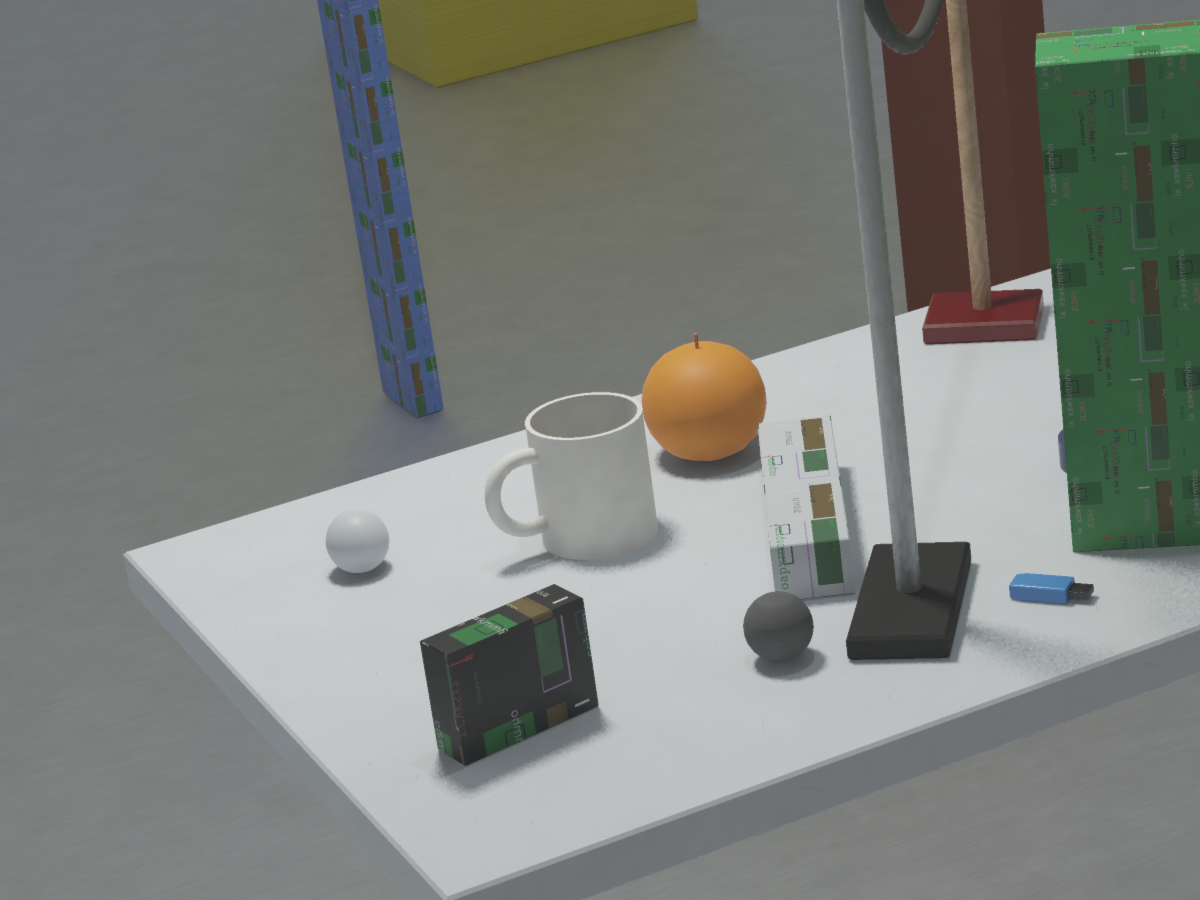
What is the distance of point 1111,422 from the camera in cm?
184.3

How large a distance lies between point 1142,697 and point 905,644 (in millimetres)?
1226

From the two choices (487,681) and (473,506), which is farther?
(473,506)

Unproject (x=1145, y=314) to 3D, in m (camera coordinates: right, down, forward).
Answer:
(0.311, -0.077, 1.814)

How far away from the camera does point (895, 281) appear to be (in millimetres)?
4025

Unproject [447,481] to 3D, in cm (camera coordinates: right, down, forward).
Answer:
(-10.0, 2.1, 209.8)

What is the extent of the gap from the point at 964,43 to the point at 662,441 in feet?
1.141

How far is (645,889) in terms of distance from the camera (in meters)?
2.753

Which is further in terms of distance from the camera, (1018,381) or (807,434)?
(1018,381)

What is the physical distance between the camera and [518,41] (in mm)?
5114

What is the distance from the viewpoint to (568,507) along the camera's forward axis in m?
1.947

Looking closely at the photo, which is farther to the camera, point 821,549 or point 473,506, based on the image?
point 473,506

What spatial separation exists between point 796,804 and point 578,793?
11.6 cm

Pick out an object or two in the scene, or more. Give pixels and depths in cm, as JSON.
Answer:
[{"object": "box", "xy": [805, 508], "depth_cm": 189.9}, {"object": "mug", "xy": [583, 477], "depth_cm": 193.5}]

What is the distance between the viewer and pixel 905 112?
3.484m

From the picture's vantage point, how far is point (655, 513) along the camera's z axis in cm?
198.0

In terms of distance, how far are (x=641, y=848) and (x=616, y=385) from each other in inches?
86.23

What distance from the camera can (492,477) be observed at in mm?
1938
